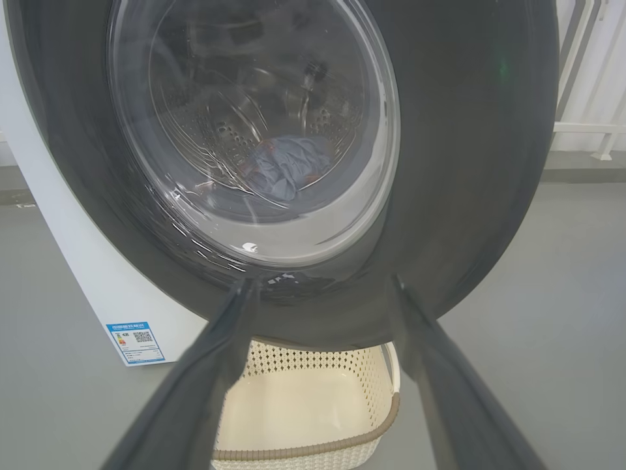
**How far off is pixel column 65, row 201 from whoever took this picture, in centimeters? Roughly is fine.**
Roughly 42 centimeters from the viewpoint.

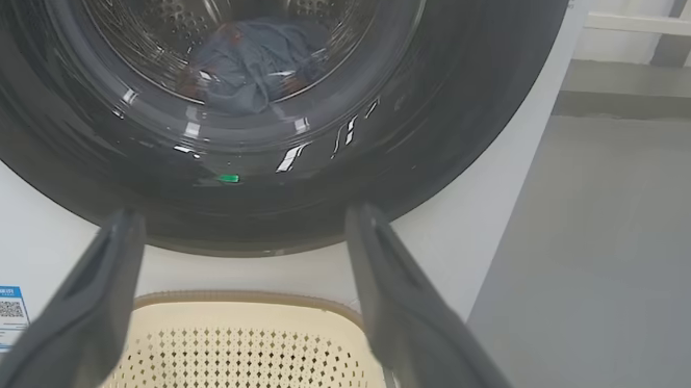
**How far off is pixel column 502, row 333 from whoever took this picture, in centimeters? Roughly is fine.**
Roughly 75 centimeters from the viewpoint.

